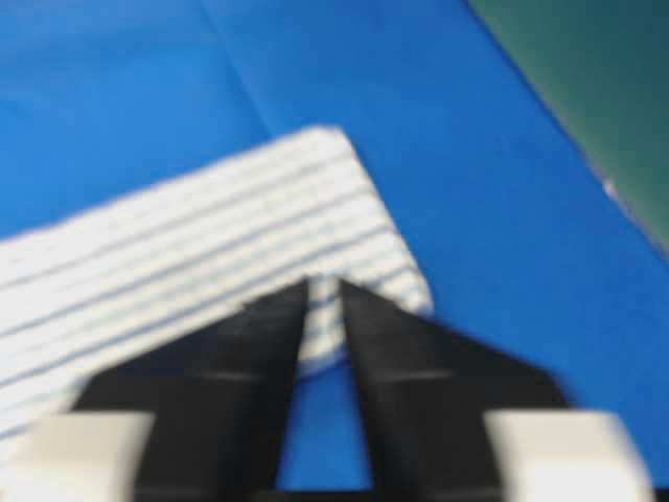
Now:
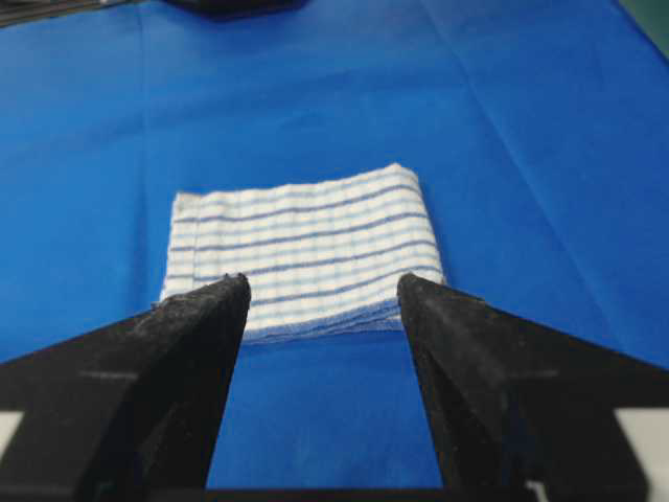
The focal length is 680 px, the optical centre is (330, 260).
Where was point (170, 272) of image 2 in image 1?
out of view
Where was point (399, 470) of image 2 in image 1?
out of view
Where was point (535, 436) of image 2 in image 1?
on the gripper
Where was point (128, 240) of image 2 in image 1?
out of view
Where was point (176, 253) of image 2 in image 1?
out of view
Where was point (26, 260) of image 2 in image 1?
out of view
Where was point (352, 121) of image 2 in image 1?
[75, 131]
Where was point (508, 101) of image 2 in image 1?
[269, 72]
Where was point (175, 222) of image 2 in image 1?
out of view
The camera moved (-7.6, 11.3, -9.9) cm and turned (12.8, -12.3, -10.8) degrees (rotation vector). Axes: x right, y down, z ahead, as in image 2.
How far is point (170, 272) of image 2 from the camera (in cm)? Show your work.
Match in image 1: out of view, so can't triangulate
Depth by eye ≈ 44.7 cm
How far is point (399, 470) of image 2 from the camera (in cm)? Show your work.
Match in image 1: out of view, so can't triangulate
Depth by eye ≈ 35.1 cm
